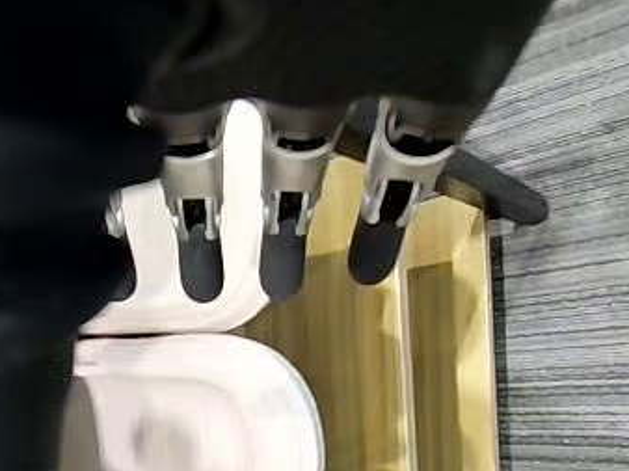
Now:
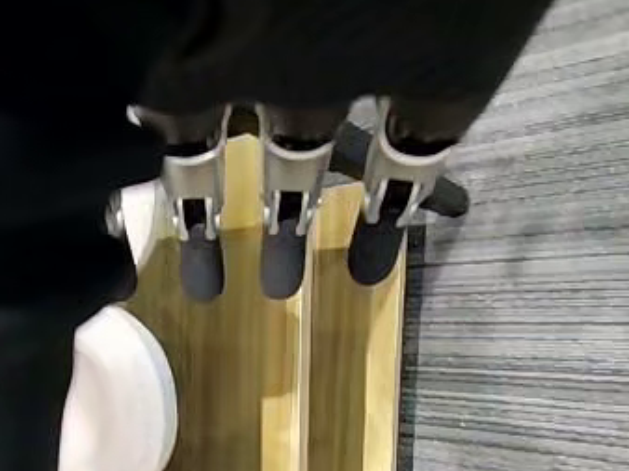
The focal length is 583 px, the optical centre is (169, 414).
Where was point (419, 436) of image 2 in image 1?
[517, 457]
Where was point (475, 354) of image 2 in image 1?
[572, 365]
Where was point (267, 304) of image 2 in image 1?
[360, 328]
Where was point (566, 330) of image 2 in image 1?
out of view
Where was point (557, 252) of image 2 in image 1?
out of view
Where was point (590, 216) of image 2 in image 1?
out of view
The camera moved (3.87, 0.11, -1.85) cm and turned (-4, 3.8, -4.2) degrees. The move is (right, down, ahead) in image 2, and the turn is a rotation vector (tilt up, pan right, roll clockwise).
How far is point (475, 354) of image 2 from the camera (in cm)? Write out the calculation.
In image 1: (572, 365)
Lens distortion: small
Corrected for the turn = (572, 365) rotated by (4, -3.8, 4.2) degrees = (523, 354)
Shift in x = 523 − 475 = 48 px
Pixels from centre = 523 − 169 = 354 px
Depth = (focal length × move right − pixels from centre × move ahead) ÷ shift = (583 × 3.87 − 354 × (-1.85)) ÷ 48 = (2256.21 − (-654.9)) ÷ 48 = 2911.11 ÷ 48 = 60.6 cm
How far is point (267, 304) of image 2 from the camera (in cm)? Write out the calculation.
In image 1: (360, 328)
Lens distortion: small
Corrected for the turn = (360, 328) rotated by (4, -3.8, 4.2) degrees = (327, 301)
Shift in x = 327 − 267 = 60 px
Pixels from centre = 327 − 169 = 158 px
Depth = (focal length × move right − pixels from centre × move ahead) ÷ shift = (583 × 3.87 − 158 × (-1.85)) ÷ 60 = (2256.21 − (-292.3)) ÷ 60 = 2548.51 ÷ 60 = 42.5 cm
